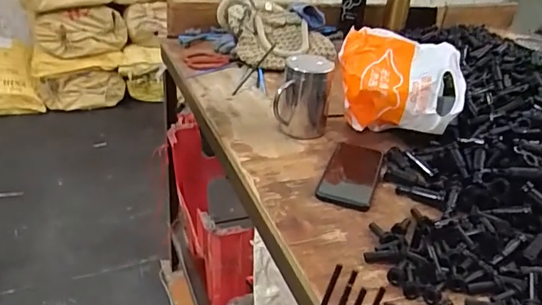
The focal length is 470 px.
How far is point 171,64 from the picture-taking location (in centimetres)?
100.4

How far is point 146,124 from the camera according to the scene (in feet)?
7.221

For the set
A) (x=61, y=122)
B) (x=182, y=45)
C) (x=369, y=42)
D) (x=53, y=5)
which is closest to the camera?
(x=369, y=42)

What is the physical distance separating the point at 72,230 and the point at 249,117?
102.2 cm

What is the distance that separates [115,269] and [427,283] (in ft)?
3.813

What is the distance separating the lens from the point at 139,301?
1.418 metres

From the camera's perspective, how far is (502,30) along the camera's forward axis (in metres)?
1.413

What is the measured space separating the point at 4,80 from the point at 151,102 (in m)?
0.652

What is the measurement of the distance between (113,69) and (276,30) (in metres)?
1.371

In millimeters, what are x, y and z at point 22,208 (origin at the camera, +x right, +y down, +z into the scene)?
(-849, 191, 1610)

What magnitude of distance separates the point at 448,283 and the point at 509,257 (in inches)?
3.70

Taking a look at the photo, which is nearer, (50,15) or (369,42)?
(369,42)

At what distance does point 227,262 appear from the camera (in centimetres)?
107.2

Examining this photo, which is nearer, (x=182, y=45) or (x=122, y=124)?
(x=182, y=45)

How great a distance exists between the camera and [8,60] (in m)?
2.381

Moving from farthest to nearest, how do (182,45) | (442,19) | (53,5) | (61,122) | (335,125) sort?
(61,122), (53,5), (442,19), (182,45), (335,125)

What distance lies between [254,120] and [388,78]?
0.236 metres

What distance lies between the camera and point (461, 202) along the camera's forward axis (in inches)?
24.77

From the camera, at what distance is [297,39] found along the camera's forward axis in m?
1.080

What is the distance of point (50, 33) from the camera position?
6.711 feet

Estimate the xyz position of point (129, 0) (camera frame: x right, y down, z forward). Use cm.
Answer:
(-64.7, -69.4, 215.9)

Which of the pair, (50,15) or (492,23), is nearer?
(492,23)

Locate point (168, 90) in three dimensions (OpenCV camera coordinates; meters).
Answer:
(-0.267, -0.161, 1.224)
